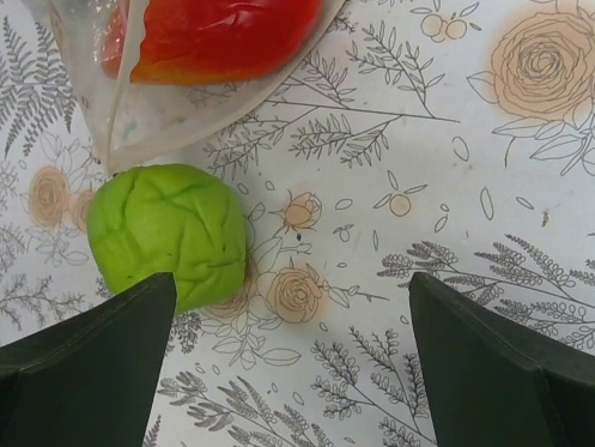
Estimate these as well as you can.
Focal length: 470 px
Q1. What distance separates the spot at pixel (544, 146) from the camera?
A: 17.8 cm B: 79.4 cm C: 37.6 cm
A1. A: 17.8 cm

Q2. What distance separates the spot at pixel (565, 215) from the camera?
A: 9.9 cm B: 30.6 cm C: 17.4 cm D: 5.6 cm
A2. C: 17.4 cm

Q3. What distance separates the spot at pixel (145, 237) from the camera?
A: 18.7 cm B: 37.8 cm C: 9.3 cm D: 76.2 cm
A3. A: 18.7 cm

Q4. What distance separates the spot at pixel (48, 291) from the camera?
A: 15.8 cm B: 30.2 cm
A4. B: 30.2 cm

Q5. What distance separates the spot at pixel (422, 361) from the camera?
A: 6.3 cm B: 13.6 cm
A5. B: 13.6 cm

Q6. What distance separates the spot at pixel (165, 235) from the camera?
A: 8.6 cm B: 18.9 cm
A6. B: 18.9 cm

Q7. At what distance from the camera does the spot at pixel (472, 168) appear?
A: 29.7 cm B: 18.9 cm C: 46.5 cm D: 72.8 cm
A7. B: 18.9 cm

